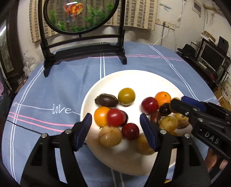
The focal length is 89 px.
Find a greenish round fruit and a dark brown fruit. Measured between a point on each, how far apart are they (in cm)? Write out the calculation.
Greenish round fruit: pixel (126, 96), depth ≈ 17.9 cm
Dark brown fruit: pixel (106, 100), depth ≈ 16.9 cm
Offset in the image plane ≈ 4.0 cm
Depth offset = 17.9 − 16.9 = 1.0 cm
Straight-line distance = √(offset in the image plane² + depth offset²) = √(4.0² + 1.0²) = 4.1 cm
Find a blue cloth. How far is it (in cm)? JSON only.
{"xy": [57, 89], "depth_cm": 22.5}
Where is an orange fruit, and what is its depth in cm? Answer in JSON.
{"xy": [100, 116], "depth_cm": 15.0}
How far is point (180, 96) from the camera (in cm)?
19.5
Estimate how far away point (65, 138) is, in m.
0.06
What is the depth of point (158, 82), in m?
0.23
